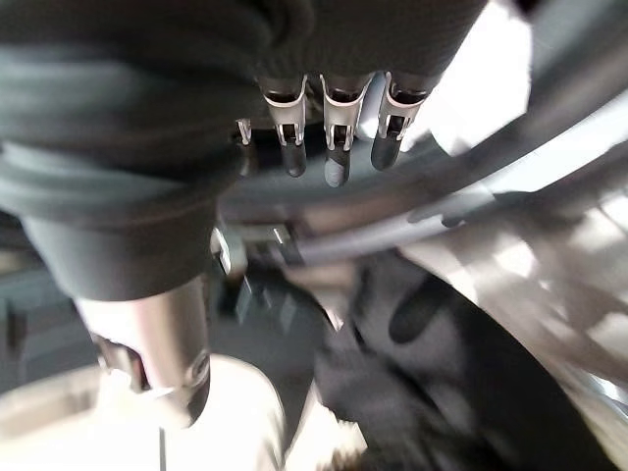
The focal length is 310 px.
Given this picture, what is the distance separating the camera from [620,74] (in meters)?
0.181

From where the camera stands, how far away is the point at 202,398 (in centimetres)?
9.3

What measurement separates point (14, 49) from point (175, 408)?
0.085 meters

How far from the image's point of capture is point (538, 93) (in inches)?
8.09

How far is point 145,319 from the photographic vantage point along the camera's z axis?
70mm

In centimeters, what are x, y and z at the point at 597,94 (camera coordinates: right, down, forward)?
(18.7, -9.8, 19.2)

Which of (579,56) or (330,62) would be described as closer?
(330,62)

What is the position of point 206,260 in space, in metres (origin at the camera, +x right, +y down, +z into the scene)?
(-0.022, 0.002, 0.074)

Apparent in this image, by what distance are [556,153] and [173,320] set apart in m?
0.269

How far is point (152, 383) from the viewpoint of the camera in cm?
8.0

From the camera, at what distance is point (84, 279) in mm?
61

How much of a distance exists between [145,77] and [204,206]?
25 millimetres

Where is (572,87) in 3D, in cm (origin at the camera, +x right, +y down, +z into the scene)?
(17.4, -10.4, 19.5)

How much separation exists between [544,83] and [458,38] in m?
0.196

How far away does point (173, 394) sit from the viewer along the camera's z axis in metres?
0.085

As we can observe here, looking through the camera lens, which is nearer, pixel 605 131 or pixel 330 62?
pixel 330 62

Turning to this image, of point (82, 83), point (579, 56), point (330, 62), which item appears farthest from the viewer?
point (579, 56)

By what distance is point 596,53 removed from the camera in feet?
0.598

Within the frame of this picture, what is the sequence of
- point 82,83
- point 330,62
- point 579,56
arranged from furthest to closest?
point 579,56 > point 330,62 > point 82,83

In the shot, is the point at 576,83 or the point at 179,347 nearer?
the point at 179,347

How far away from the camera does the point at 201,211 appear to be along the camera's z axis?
0.207 ft

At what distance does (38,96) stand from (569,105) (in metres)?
0.275
